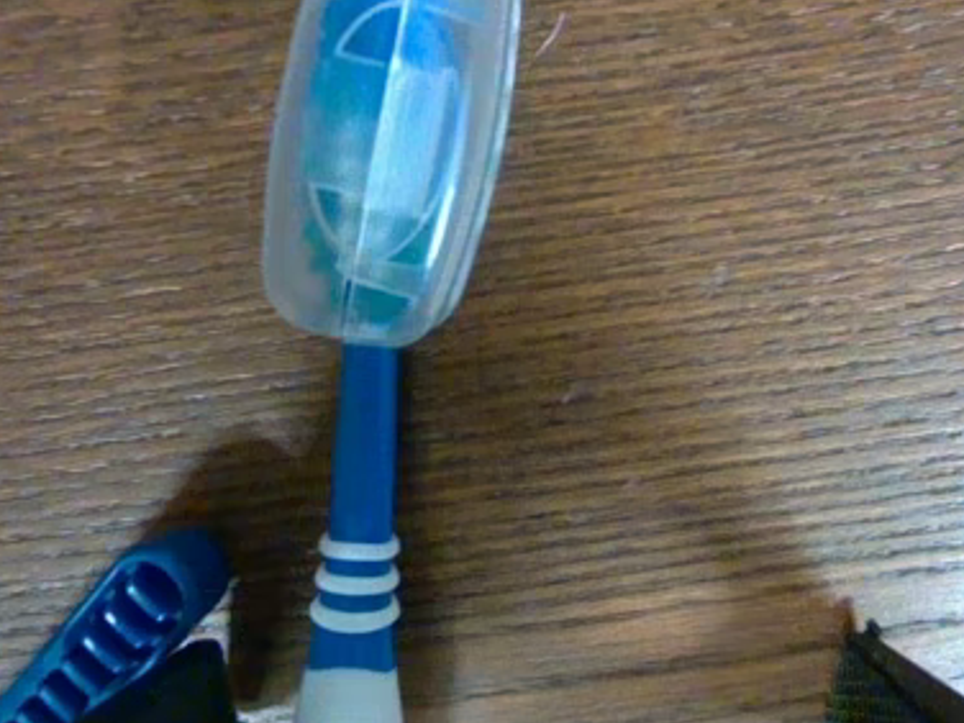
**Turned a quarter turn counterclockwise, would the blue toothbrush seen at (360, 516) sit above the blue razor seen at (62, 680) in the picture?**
yes

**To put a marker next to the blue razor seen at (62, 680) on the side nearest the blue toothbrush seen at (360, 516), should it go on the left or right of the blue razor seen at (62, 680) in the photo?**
right

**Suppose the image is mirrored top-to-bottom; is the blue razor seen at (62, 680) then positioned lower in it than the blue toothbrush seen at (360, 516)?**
no

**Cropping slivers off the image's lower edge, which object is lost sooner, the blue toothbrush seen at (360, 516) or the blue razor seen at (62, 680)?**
the blue razor

